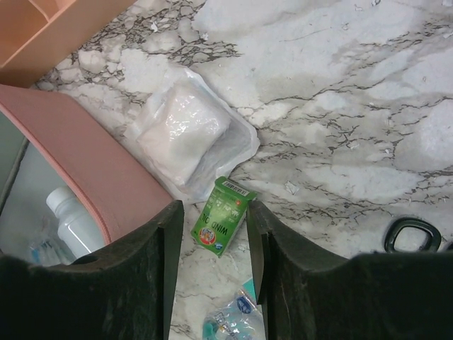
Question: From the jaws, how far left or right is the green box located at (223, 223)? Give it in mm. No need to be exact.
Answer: Right 4 mm

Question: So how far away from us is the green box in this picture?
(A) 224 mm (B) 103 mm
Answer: (A)

